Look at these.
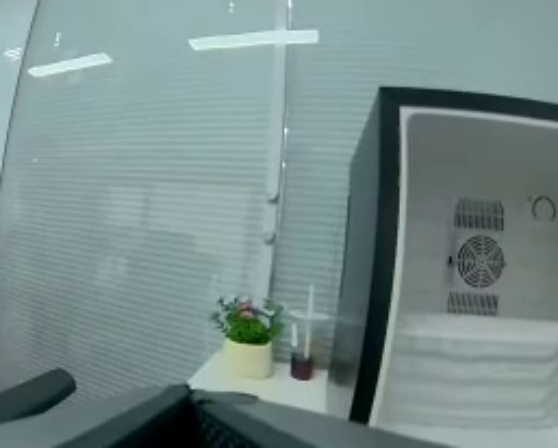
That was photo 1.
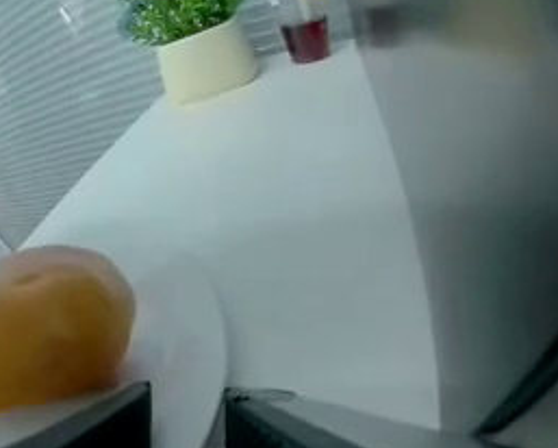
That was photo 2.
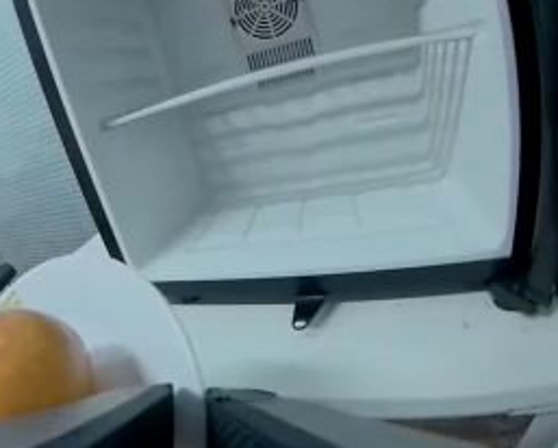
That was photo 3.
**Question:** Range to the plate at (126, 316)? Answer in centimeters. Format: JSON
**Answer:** {"estimate_cm": 12.1}

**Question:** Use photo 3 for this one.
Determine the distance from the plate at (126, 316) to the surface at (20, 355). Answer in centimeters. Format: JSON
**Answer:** {"estimate_cm": 4.5}

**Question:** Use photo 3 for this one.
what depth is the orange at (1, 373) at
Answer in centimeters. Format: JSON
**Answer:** {"estimate_cm": 7.9}

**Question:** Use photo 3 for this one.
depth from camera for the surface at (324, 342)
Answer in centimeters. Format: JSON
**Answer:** {"estimate_cm": 28.9}

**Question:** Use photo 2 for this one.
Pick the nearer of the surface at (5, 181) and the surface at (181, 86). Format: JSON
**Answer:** {"estimate": "surface at (181, 86)"}

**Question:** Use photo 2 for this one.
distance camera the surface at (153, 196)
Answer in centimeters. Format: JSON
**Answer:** {"estimate_cm": 23.0}

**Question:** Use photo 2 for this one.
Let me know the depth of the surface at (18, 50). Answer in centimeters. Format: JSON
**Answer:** {"estimate_cm": 48.4}

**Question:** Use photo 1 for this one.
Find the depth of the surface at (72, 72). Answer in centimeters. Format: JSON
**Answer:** {"estimate_cm": 97.6}

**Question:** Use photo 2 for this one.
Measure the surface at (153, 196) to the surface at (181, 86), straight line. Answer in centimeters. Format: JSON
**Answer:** {"estimate_cm": 21.2}

